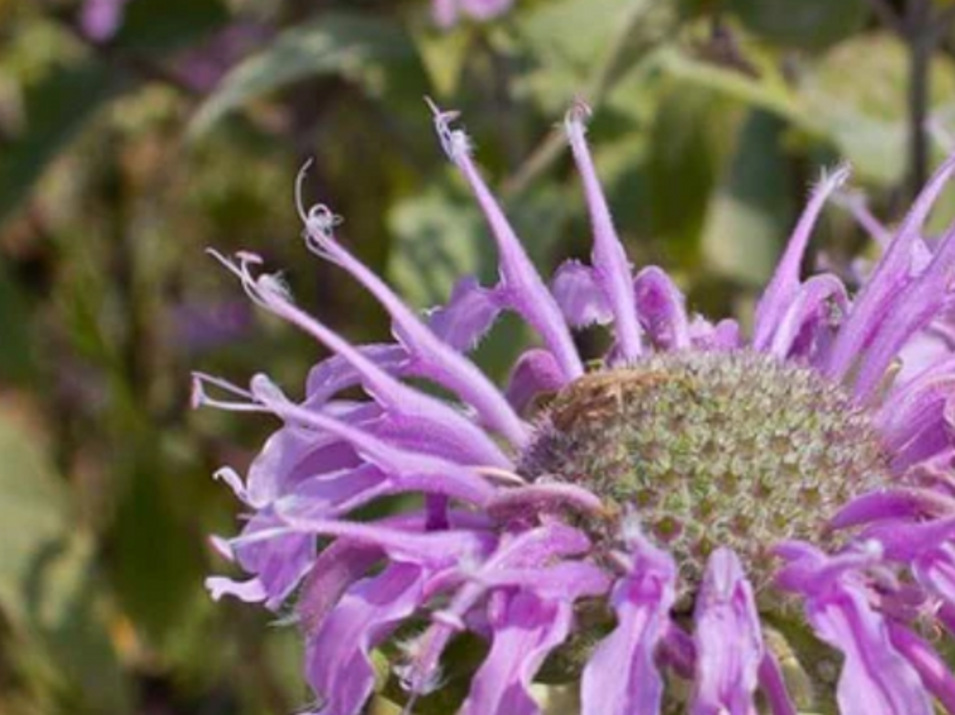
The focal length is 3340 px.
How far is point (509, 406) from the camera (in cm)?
21.5
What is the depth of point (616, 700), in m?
0.181
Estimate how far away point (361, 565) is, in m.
0.198
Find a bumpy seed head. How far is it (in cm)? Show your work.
Pixel: (712, 450)
Edges: (538, 433), (887, 467)
Apparent span = sqrt((887 - 538)^2 + (467 - 433)^2) = 351 px
True span ≈ 2.1 cm
Distance from the camera = focal length * true span / apparent span = 3340 * 2.1 / 351 = 20.0 cm
